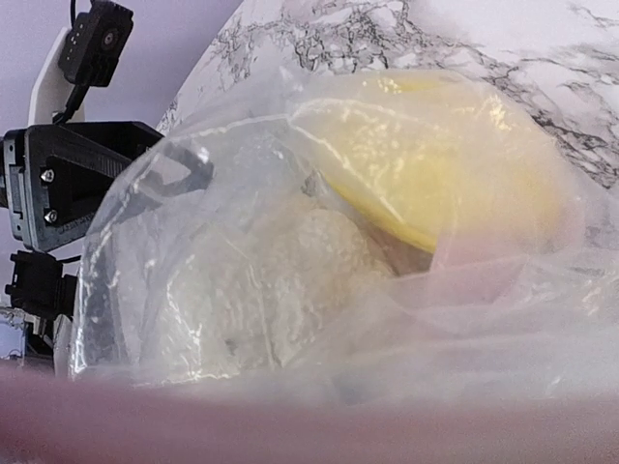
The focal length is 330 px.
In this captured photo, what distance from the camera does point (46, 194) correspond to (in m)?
0.135

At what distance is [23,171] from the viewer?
130 mm

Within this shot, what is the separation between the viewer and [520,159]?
0.337 feet

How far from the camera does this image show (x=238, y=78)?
321mm

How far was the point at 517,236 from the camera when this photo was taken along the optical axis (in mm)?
101

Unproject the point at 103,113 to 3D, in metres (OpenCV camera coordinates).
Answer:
(-0.336, -0.198, 0.475)

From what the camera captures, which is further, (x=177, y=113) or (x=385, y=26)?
(x=177, y=113)

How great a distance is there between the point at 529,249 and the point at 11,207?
0.827ft

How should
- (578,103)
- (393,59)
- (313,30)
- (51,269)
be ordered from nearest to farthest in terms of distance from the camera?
(578,103) → (393,59) → (313,30) → (51,269)

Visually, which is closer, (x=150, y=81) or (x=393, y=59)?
(x=393, y=59)

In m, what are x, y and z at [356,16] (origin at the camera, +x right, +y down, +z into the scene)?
(0.043, -0.168, 0.224)

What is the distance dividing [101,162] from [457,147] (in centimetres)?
15.8

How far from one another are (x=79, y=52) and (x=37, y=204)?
3.53 inches

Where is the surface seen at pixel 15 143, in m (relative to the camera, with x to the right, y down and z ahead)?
(-0.154, -0.046, 0.129)

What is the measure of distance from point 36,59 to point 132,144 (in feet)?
1.275

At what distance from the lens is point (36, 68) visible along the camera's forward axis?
14.39 inches

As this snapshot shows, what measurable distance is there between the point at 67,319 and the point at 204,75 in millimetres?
641

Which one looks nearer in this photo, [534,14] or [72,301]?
[534,14]

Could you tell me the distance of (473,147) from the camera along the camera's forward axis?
11.2 cm

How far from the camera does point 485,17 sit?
14.8 centimetres

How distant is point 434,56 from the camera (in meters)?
0.168

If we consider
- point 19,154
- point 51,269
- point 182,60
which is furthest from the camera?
point 182,60

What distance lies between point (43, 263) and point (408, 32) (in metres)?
0.507
